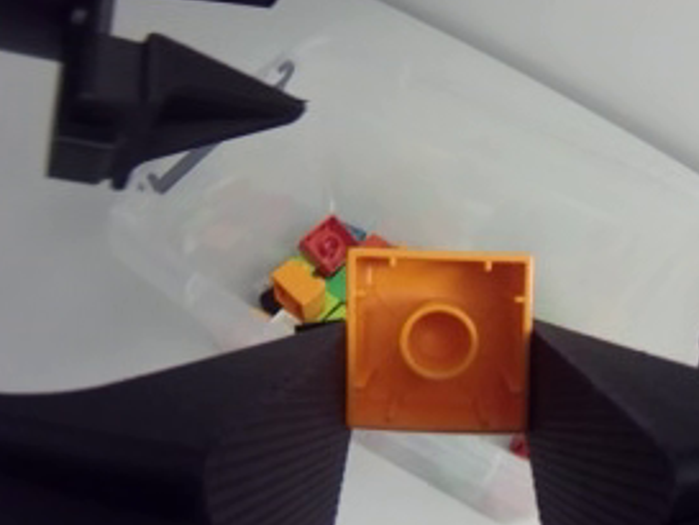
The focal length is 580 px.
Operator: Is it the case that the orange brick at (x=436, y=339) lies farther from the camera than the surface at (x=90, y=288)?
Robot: No.
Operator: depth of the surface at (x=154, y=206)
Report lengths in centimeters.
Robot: 29.4 cm.
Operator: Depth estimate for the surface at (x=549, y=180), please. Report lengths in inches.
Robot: 12.4 in.
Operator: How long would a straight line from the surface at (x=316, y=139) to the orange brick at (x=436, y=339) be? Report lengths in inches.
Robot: 12.0 in.
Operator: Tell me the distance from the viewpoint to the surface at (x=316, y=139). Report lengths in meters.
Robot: 0.393 m.
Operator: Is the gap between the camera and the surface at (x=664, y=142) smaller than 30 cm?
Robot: No.
